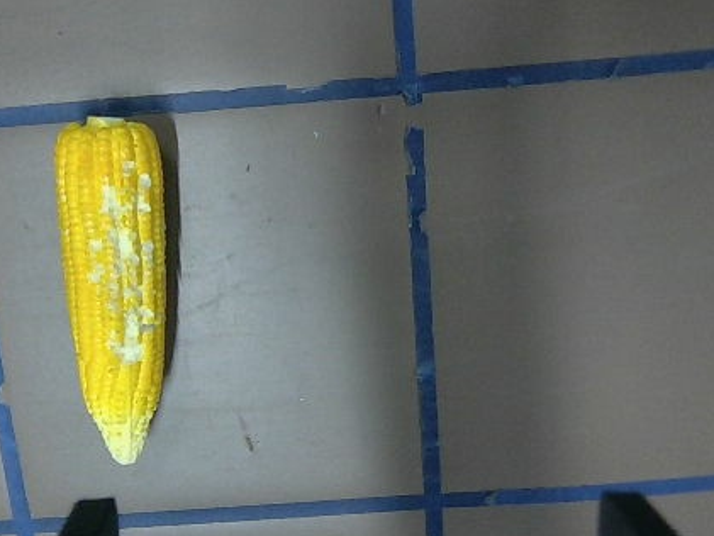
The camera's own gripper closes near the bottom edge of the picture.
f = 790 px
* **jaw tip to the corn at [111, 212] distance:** 24 cm
